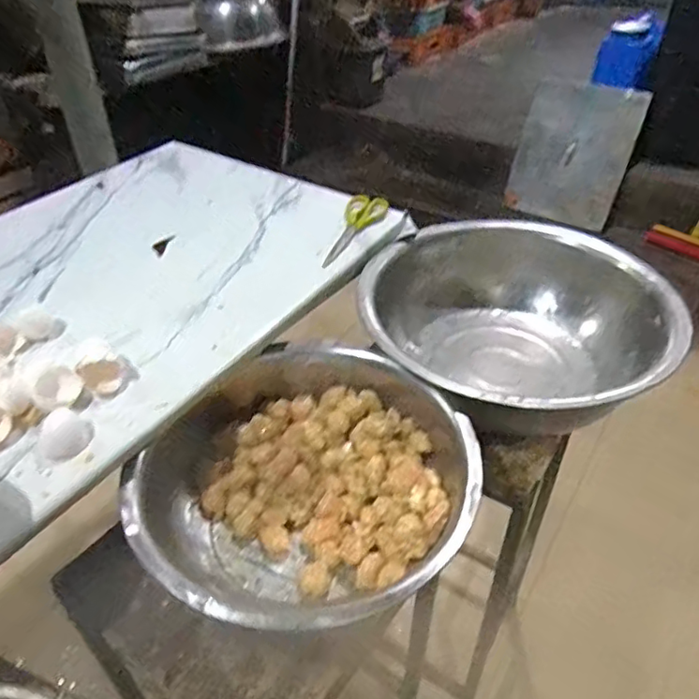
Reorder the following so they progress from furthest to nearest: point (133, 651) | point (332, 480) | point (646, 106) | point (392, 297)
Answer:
point (646, 106) → point (392, 297) → point (332, 480) → point (133, 651)

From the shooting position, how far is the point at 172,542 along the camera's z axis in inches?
24.83

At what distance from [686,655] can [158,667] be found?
1.247 m

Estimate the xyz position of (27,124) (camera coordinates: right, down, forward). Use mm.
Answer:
(-1186, -830, 2182)

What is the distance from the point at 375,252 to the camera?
2.852 ft

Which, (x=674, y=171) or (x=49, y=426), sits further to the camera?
(x=674, y=171)

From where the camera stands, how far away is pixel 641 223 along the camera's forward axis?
2.295 metres

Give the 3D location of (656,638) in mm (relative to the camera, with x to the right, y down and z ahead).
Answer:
(695, 655, 1342)

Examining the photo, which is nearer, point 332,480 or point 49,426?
point 49,426

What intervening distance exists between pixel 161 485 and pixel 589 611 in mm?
1167

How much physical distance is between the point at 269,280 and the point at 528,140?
1983 millimetres

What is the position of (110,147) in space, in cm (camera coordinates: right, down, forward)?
(-98.0, -82.6, 242.3)

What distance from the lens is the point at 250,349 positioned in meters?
0.695

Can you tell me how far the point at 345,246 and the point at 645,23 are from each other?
6.668 ft

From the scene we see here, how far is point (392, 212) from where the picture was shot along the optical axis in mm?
932

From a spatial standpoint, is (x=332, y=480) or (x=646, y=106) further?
(x=646, y=106)

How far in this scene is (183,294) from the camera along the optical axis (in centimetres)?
76.4

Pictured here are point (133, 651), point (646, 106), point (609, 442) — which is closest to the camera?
point (133, 651)

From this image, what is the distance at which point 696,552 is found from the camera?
150.8 centimetres

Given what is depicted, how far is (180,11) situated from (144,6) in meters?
0.218

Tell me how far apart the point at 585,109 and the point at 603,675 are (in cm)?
197.8

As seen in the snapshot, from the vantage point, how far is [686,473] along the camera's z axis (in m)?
1.704

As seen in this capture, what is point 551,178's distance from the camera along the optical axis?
2.416 m
